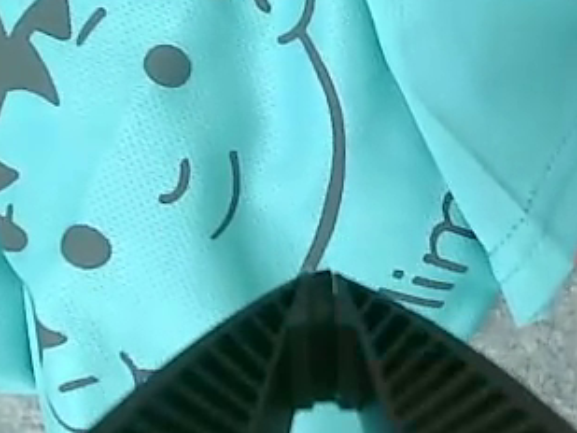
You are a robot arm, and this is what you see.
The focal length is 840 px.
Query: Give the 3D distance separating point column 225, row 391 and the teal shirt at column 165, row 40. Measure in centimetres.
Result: ~9.9 centimetres
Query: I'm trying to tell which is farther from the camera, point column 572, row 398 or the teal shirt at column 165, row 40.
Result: Point column 572, row 398
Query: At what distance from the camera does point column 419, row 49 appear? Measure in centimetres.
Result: ~17.8 centimetres
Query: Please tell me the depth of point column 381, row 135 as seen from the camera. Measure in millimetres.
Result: ~188 millimetres
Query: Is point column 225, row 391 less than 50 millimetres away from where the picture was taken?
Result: No
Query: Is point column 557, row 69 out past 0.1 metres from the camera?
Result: Yes
